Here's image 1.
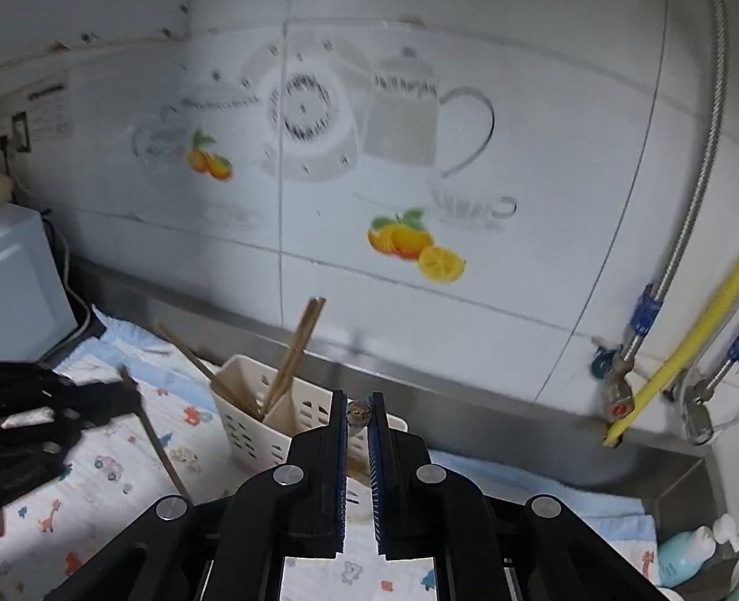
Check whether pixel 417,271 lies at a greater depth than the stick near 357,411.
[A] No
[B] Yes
[B] Yes
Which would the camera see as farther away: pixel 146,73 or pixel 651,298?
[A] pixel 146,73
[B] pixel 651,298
[A] pixel 146,73
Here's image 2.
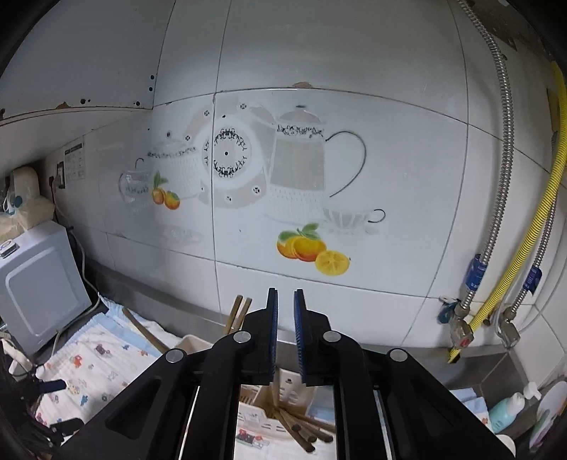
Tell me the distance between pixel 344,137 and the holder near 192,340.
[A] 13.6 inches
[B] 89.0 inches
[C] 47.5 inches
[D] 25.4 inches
[A] 13.6 inches
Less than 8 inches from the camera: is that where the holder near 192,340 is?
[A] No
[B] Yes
[A] No
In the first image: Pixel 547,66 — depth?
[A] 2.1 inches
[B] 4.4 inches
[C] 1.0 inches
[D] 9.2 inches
[D] 9.2 inches
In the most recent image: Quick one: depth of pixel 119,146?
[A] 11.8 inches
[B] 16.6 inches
[A] 11.8 inches
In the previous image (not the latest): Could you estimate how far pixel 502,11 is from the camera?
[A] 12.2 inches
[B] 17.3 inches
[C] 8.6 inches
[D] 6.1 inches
[C] 8.6 inches
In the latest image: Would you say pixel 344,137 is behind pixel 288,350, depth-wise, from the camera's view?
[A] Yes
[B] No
[B] No
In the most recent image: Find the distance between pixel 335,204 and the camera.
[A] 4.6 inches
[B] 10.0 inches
[B] 10.0 inches
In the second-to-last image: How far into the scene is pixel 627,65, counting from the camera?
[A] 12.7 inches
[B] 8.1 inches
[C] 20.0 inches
[B] 8.1 inches
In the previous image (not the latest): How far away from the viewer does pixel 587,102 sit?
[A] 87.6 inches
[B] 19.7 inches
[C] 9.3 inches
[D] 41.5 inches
[C] 9.3 inches
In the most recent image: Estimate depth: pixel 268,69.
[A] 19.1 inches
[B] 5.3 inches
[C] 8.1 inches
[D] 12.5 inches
[C] 8.1 inches
